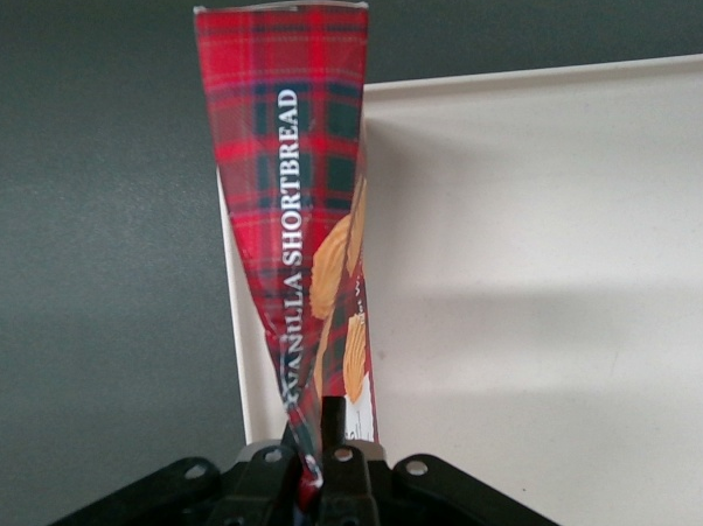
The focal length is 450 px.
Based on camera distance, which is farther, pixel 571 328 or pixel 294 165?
pixel 571 328

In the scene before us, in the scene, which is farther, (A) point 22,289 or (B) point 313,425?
(A) point 22,289

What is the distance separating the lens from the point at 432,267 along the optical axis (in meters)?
0.229

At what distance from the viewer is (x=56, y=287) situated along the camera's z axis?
0.739 feet

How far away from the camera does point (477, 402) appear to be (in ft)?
0.754

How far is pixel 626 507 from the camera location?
23.2 cm

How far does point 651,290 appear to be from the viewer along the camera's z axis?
23.0 centimetres

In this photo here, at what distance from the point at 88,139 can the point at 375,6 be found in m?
0.157

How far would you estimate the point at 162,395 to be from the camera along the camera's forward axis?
22.7 cm

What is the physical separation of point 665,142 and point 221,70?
22.8cm

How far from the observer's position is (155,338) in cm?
22.7

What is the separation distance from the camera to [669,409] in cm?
23.2

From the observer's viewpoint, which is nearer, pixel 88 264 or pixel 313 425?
pixel 313 425

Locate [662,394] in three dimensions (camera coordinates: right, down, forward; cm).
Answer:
(16.0, 6.8, 23.1)

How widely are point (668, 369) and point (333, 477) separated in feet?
0.690

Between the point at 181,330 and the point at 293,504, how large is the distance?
0.141 metres

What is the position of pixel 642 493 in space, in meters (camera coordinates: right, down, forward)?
(0.151, 0.120, 0.232)

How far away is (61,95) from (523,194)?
0.773ft

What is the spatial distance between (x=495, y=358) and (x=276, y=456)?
14.8 centimetres

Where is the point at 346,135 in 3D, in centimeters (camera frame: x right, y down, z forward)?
(-0.1, -3.0, 10.6)

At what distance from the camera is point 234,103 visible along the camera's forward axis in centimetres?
10.3
